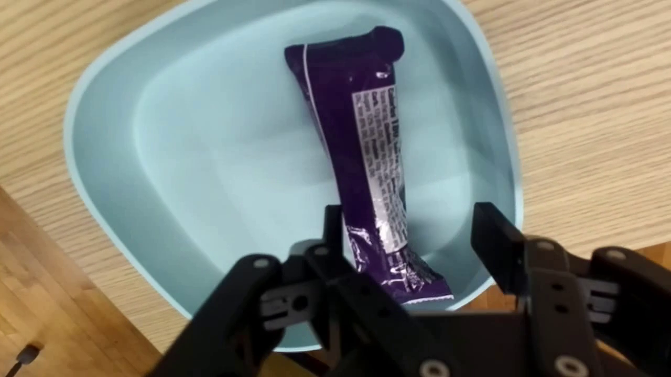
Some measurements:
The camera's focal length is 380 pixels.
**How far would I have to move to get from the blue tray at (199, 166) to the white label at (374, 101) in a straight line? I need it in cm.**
About 9.8 cm apart.

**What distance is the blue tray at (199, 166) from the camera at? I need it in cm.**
19.2 cm or so.

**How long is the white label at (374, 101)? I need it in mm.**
It's about 71 mm long.

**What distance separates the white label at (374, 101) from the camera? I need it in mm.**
I'd say 145 mm.

